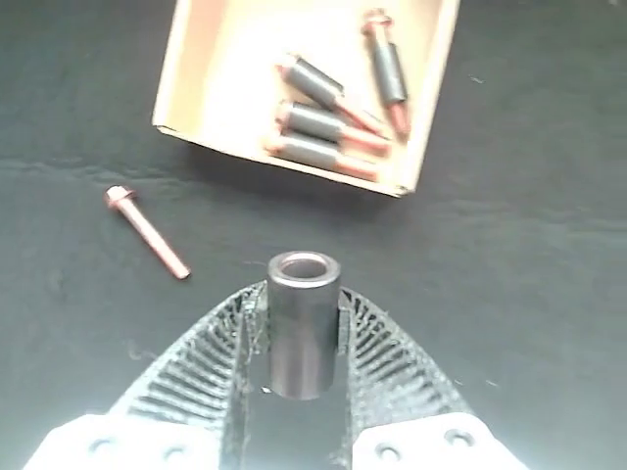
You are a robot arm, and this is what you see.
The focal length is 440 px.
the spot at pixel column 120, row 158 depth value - 320mm
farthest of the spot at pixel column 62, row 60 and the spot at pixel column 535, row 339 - the spot at pixel column 62, row 60
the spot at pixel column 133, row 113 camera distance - 318mm
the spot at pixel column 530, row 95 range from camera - 272mm
